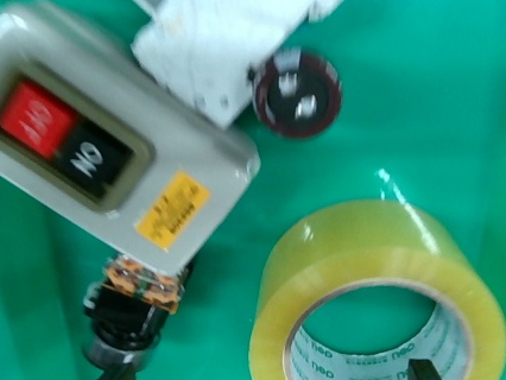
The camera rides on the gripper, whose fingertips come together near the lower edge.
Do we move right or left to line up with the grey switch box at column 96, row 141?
left
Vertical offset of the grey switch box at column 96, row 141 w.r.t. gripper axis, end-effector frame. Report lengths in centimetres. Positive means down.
-8.1
